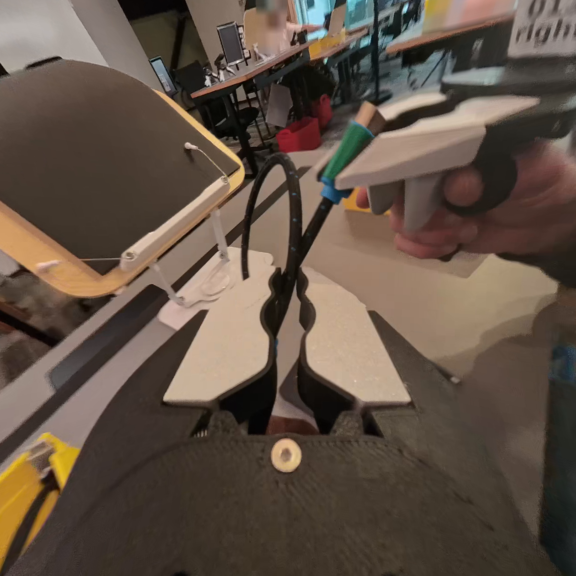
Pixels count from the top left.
Question: i need the depth for the grey table at [405, 311]
Reply in plain English.
Answer: Roughly 34.0 cm from the viewpoint.

Question: From the camera, how far is the point at [63, 240]? Reply in plain English.
Answer: Depth: 29.5 cm.

Question: Give the depth of the white stand at [212, 289] relative to the camera. Reply in plain English.
Answer: The camera is 48.3 cm from the white stand at [212, 289].

Question: Can you tell how far the point at [367, 120] is from the camera? Reply in plain English.
Answer: Depth: 10.6 cm.

Question: hey which is further back, the point at [372, 115] or the point at [341, 64]
Reply in plain English.
Answer: The point at [341, 64], by depth.

Question: Which is farther from the spot the photo was taken from, the point at [496, 444] or the point at [175, 108]? Reply in plain English.
Answer: The point at [175, 108], I'd say.

Question: How far is the point at [503, 229] from me, looking through this camera? Reply in plain English.
Answer: The point at [503, 229] sits about 17.6 cm away.

